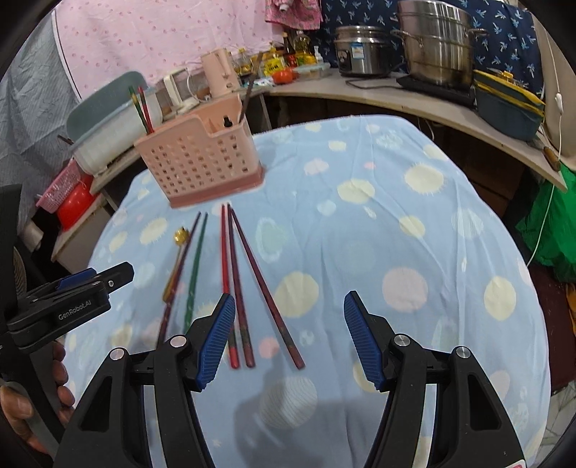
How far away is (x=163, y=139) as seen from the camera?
10.63 inches

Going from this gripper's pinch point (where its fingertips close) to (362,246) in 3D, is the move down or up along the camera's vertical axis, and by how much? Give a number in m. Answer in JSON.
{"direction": "up", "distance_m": 0.032}

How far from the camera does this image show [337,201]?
0.284 metres

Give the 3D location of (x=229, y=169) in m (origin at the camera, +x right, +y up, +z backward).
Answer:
(-0.093, 0.113, -0.325)

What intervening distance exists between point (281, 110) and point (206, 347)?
43.12 inches

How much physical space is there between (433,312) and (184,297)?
0.266 meters

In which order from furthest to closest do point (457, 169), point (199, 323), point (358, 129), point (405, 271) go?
point (358, 129), point (457, 169), point (405, 271), point (199, 323)

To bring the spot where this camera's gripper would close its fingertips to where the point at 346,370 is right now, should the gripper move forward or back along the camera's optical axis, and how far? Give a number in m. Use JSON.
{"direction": "forward", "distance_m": 0.027}

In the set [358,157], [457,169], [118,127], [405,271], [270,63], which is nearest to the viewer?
[405,271]

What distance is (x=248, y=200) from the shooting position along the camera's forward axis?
0.330 m

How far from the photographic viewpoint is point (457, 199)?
23.1 cm

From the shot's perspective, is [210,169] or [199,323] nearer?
[199,323]

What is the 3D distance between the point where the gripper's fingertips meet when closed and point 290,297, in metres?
0.087

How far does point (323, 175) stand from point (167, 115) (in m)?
0.932

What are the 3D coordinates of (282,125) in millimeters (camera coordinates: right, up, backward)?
(-36, 584, -1007)

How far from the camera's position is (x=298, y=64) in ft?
3.046

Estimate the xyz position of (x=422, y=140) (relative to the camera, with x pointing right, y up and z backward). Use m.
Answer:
(0.244, 0.186, -0.326)

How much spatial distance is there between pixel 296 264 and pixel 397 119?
394 millimetres

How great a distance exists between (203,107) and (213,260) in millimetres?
245

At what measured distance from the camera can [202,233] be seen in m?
0.305

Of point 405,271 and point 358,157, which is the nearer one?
point 405,271

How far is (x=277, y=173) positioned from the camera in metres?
0.361

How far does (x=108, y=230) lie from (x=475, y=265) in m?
0.660

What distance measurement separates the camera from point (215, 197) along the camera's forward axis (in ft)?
1.166

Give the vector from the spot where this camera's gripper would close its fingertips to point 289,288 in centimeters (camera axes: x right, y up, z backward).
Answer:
(-0.1, -1.0, -9.2)

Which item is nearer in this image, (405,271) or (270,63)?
(405,271)

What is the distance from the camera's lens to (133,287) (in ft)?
0.881
